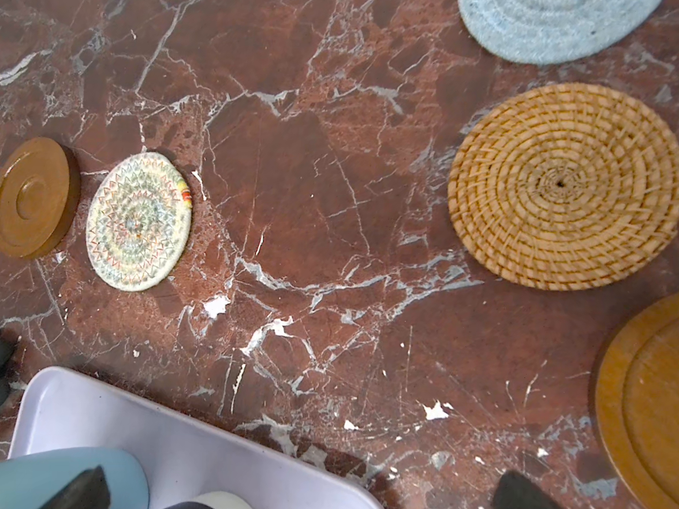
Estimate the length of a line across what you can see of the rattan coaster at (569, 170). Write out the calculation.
Actual size ≈ 10.6 cm
Opposite edges: (561, 84), (573, 289)
Size in pixels = sqrt((573 - 561)^2 + (289 - 84)^2) = 205 px
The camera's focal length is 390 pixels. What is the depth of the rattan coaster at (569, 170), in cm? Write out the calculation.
Depth = focal length * actual size / size in pixels = 390 * 10.6 / 205 = 20.2 cm
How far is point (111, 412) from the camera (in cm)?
29.8
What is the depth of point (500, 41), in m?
0.229
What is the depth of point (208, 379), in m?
0.274
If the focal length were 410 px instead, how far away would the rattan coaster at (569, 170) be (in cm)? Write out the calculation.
Depth = focal length * actual size / size in pixels = 410 * 10.6 / 205 = 21.2 cm
